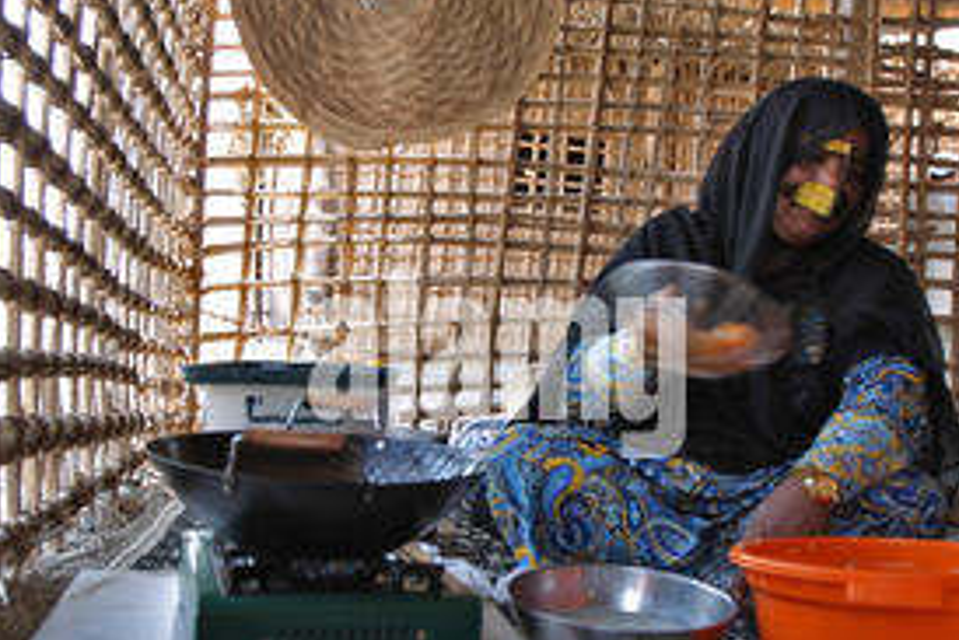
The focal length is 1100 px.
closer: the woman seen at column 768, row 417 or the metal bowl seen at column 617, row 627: metal bowl
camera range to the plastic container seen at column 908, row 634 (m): 1.16
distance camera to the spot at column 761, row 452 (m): 2.01
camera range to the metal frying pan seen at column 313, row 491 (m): 1.20
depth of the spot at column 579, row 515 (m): 1.89
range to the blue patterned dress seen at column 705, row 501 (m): 1.94
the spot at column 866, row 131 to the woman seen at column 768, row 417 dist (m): 0.53
